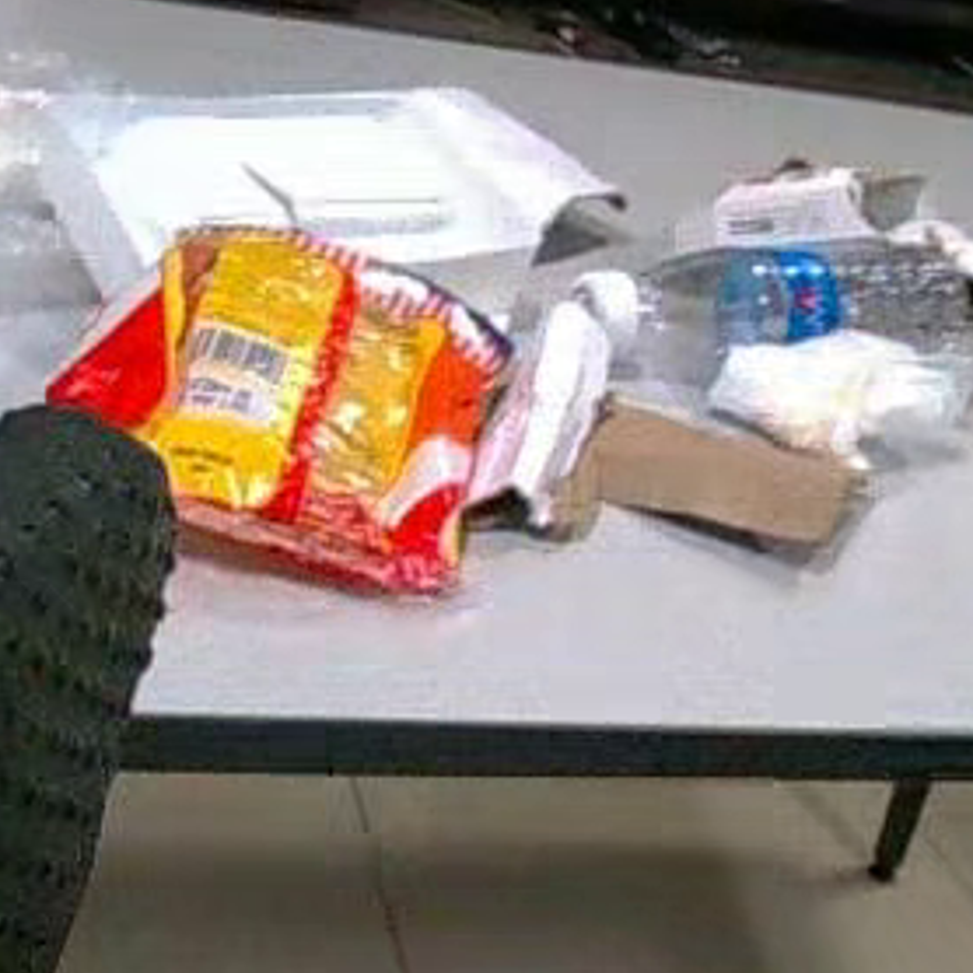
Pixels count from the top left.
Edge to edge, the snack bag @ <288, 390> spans 10.7 cm.
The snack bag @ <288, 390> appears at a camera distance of 36.9 cm.
